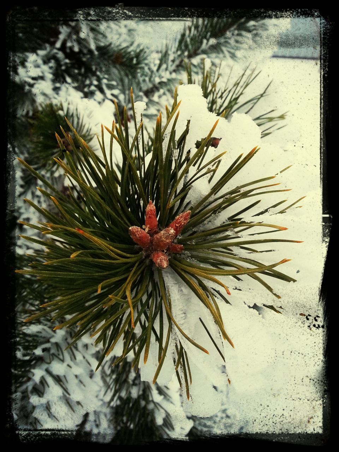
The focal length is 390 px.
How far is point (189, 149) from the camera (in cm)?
16.4
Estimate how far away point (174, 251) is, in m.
0.161
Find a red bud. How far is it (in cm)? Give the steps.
Position in the image: (151, 218)
Endpoints: (150, 200), (151, 233)
Span in pixels = sqrt((151 - 150)^2 + (233 - 200)^2) = 33 px
Physical span ≈ 1.3 cm
Distance from the camera = focal length * physical span / span in pixels = 390 * 1.3 / 33 = 15.4 cm
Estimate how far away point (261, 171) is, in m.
0.162
